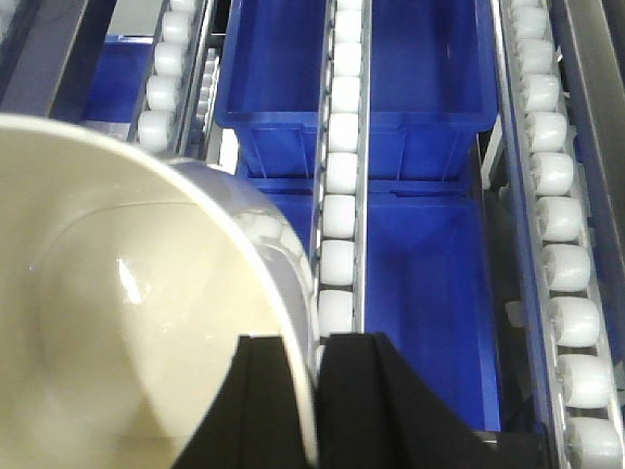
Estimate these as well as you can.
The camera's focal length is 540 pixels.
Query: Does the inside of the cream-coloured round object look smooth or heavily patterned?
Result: Smooth, with shiny reflections
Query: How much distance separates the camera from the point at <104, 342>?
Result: Approximately 18.0 cm.
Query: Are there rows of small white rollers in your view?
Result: Yes, several rows of small white rollers are visible.
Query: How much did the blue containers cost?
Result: Can't tell from the photo
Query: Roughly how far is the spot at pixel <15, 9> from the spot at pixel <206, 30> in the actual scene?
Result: I get 16.2 cm.
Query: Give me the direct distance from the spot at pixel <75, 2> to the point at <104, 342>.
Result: Looks like 36.0 cm.
